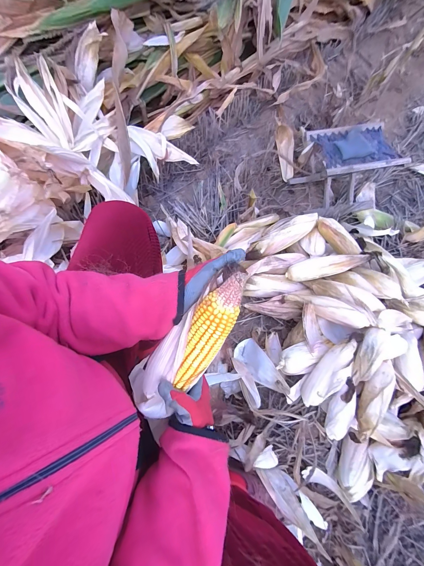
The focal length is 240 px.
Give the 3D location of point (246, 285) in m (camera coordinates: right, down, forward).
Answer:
(0.113, 0.007, 0.798)

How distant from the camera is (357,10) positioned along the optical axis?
142.0 centimetres

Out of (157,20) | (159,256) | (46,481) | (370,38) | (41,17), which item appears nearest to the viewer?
(46,481)

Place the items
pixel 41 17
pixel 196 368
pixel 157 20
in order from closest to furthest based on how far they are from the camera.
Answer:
pixel 196 368 < pixel 41 17 < pixel 157 20

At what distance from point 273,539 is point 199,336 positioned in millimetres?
272

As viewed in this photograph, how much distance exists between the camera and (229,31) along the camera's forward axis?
40.22 inches

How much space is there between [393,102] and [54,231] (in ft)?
5.818

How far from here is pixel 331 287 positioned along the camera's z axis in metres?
0.726

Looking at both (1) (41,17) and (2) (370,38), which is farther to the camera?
(2) (370,38)

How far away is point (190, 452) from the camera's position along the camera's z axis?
31.4 cm

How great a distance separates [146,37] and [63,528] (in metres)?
1.325

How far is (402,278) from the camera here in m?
0.762

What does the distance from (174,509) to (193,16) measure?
5.235 ft

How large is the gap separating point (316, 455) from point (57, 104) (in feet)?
3.799

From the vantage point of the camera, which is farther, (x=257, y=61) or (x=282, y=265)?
(x=257, y=61)

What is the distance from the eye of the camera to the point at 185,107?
3.387ft

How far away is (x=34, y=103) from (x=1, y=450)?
85.0 cm

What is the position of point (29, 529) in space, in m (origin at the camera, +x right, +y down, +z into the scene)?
(-0.111, 0.151, 0.150)

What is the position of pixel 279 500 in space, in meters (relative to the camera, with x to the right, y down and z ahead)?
(0.152, 0.492, 0.554)

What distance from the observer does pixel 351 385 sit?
605 mm

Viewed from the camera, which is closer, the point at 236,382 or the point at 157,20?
the point at 236,382

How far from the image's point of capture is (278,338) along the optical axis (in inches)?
30.01

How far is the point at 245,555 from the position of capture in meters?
0.274
